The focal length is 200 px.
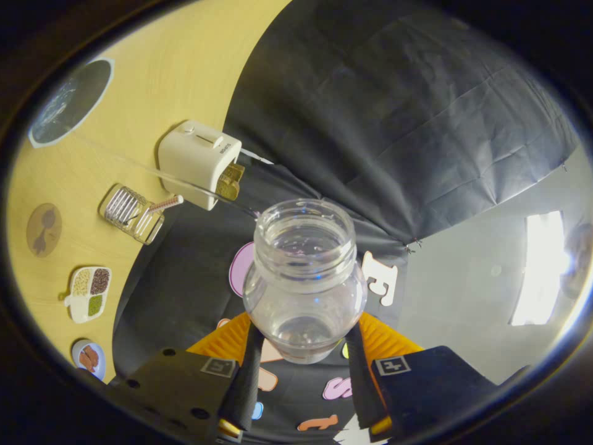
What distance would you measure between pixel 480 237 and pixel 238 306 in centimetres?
160.8

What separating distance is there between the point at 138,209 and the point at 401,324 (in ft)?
4.64

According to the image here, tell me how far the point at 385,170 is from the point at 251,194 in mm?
669

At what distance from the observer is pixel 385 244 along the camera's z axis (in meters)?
1.20

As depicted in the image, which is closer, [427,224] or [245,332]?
[245,332]

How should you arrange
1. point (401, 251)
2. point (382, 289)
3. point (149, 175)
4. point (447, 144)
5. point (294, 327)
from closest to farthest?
point (294, 327) → point (149, 175) → point (447, 144) → point (382, 289) → point (401, 251)

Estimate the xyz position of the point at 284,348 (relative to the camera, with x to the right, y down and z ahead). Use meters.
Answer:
(-0.008, 0.087, 0.099)

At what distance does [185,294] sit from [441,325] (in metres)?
1.64

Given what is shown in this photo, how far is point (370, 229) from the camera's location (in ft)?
3.92

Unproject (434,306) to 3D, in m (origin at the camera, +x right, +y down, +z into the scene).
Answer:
(0.978, 0.684, 1.078)

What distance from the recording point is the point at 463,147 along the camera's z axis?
62.0 centimetres

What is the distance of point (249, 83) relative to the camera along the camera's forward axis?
2.131ft

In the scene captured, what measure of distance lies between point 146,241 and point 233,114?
796mm

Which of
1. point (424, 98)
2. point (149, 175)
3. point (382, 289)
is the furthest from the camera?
point (382, 289)

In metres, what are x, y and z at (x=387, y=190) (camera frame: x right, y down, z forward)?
(0.470, -0.198, 0.968)

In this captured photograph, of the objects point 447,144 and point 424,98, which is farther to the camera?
point 447,144

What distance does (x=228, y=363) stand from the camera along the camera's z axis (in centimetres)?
6.3

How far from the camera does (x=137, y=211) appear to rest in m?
0.27

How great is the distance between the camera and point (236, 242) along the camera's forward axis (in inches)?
32.05

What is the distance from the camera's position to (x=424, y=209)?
1.02 metres

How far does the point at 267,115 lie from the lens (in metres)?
0.79

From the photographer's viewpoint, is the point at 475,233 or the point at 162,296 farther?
the point at 475,233

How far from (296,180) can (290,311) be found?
1063 mm
